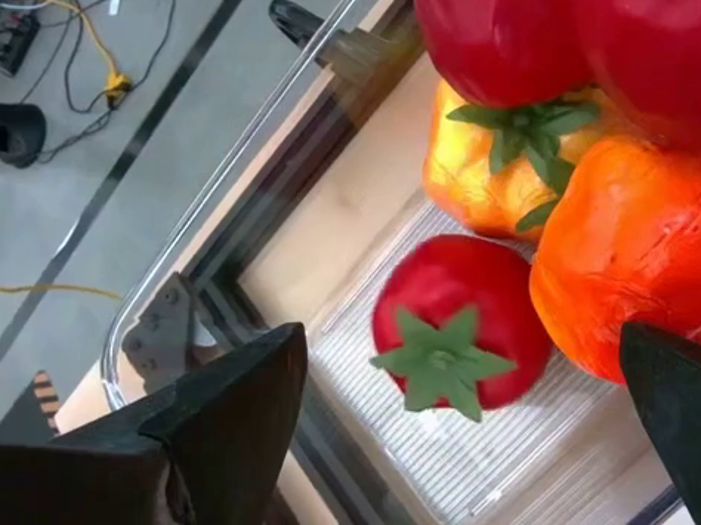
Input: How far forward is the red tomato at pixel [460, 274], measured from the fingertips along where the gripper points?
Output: Around 0.059 m forward.
